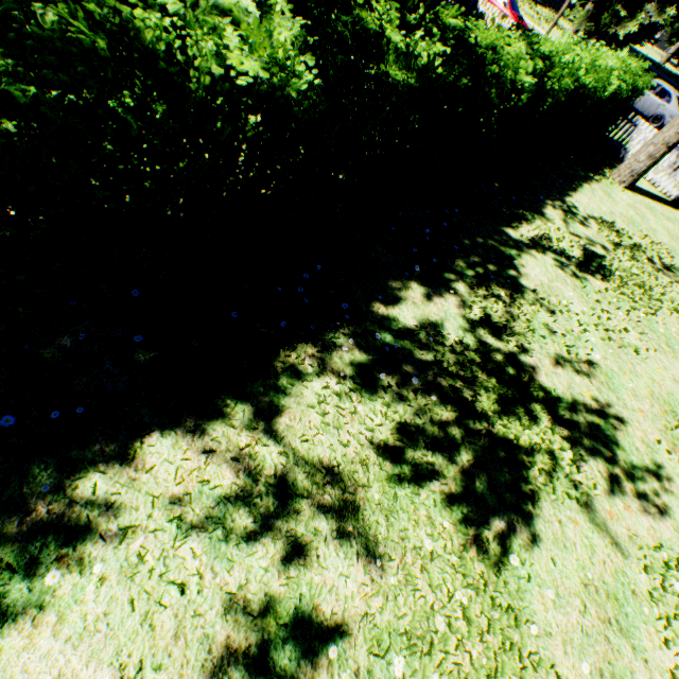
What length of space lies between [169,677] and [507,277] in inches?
268

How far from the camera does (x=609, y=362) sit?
6.07m

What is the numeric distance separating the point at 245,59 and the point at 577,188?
11355mm

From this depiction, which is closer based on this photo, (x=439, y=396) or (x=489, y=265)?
(x=439, y=396)

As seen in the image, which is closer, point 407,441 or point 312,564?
point 312,564

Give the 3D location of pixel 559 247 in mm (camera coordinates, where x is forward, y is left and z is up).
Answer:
(7738, -5018, 2092)

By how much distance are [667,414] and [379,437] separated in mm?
5657

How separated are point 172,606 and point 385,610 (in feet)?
5.66

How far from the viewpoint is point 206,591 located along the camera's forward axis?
259 centimetres

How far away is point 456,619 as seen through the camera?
3059 millimetres

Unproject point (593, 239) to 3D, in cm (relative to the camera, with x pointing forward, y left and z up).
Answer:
(867, -649, 256)

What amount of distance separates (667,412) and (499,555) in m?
4.79

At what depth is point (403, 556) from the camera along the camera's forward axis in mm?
3205

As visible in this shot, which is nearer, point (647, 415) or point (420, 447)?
point (420, 447)

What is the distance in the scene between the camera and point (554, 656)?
321 centimetres

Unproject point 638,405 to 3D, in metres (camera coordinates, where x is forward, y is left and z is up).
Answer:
(5.70, -5.01, -1.11)

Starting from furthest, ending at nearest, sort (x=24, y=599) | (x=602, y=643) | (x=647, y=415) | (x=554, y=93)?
(x=554, y=93) → (x=647, y=415) → (x=602, y=643) → (x=24, y=599)

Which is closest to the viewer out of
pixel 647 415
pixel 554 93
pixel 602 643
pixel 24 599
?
pixel 24 599

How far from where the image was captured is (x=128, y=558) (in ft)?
8.30

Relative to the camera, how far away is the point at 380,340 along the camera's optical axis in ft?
14.7

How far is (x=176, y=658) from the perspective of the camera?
2.35 metres

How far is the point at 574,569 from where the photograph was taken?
148 inches

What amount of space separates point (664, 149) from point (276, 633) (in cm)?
1585
